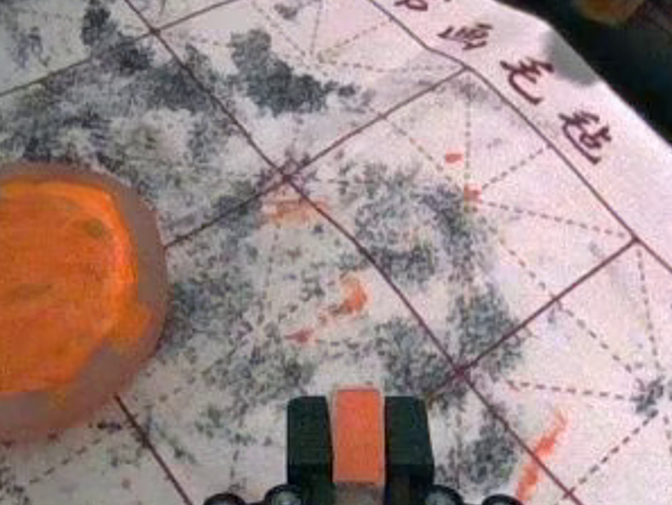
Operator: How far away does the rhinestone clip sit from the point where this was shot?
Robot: not visible
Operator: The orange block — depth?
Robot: ~16.4 cm
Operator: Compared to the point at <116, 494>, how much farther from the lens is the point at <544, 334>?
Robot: ~4.8 cm
